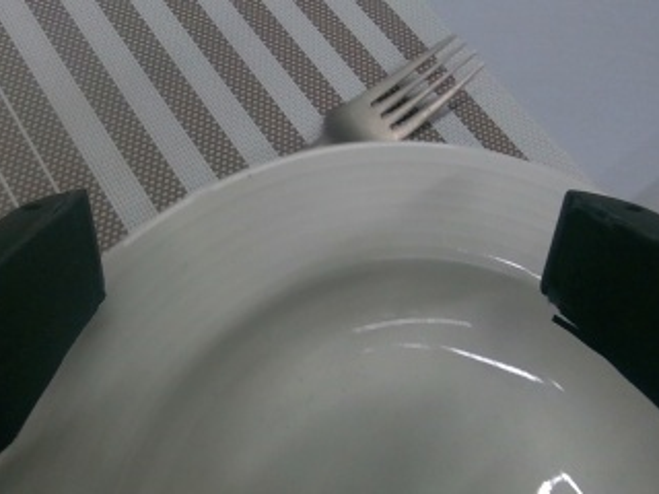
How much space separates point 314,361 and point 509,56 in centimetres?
14.9

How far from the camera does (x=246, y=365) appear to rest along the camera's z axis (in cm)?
11.4

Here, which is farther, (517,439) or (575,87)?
(575,87)

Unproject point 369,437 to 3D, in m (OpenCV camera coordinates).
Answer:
(0.011, 0.052, 0.124)

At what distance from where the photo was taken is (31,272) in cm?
6.4

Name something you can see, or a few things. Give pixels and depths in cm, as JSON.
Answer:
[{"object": "fork", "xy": [404, 97], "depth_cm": 17.1}, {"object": "plate", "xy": [342, 340], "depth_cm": 12.6}, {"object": "placemat", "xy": [44, 114], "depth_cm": 14.2}]

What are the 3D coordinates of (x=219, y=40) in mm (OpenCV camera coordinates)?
(-42, -78, 165)

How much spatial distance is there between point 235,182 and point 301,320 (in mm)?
39

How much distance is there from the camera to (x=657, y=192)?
0.178 metres

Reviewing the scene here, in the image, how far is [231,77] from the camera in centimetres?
16.0

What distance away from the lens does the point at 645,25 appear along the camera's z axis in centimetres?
20.9

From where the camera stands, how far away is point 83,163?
0.455 ft

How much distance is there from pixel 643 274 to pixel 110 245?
130mm

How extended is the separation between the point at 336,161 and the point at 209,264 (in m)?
0.040

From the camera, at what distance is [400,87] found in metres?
0.172

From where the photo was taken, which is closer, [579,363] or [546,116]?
[579,363]

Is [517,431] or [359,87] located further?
[359,87]

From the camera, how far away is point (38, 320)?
0.065m
